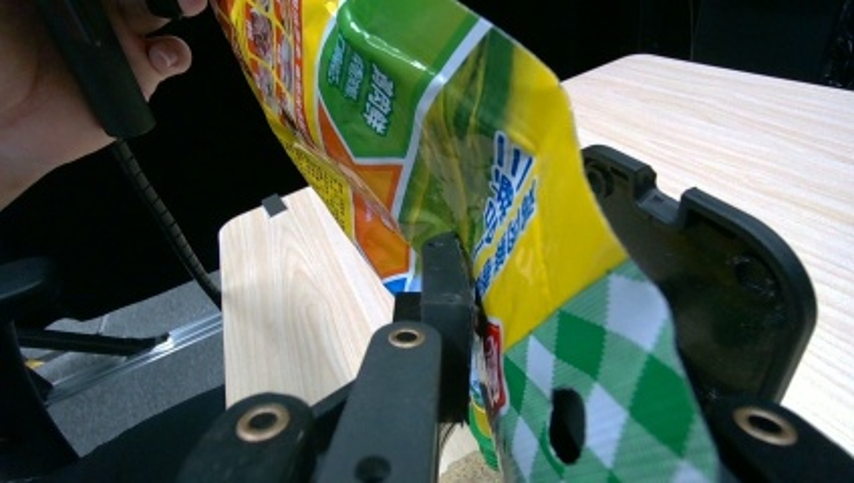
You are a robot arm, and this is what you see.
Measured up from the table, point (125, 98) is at seven inches.
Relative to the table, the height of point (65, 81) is eight inches.
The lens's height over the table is nine inches.
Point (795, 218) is zero inches above the table.
